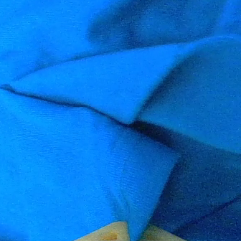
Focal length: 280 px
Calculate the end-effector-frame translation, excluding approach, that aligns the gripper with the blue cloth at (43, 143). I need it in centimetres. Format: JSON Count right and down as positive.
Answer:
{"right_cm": -3.5, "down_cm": -2.0}
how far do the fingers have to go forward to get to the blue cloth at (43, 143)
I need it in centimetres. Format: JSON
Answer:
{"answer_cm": 2.9}
